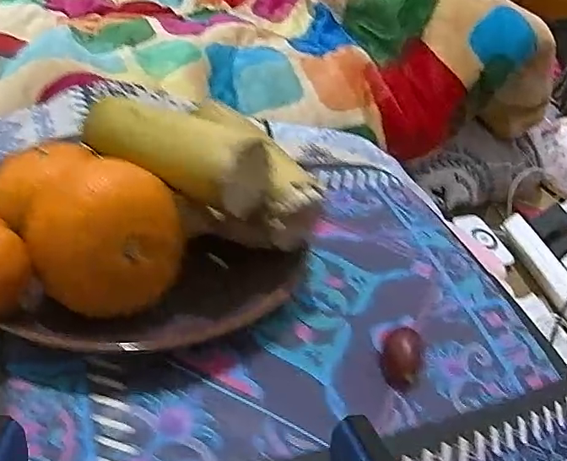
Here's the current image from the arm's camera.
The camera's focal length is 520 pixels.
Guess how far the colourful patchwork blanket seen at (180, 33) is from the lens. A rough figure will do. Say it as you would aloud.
Six hundred fifty-eight millimetres.
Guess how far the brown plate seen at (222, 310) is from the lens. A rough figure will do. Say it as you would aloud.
Two hundred twenty-five millimetres.
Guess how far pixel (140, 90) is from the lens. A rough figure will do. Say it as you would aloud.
Four hundred sixty-nine millimetres.
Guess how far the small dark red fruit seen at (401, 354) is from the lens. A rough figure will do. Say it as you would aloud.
Two hundred twenty-six millimetres.
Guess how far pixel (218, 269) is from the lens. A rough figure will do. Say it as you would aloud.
Two hundred fifty-seven millimetres.
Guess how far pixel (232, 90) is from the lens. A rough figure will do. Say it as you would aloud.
Five hundred ninety-two millimetres.
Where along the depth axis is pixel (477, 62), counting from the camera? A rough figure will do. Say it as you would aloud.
Six hundred sixteen millimetres.
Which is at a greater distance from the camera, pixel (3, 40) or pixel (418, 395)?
Pixel (3, 40).
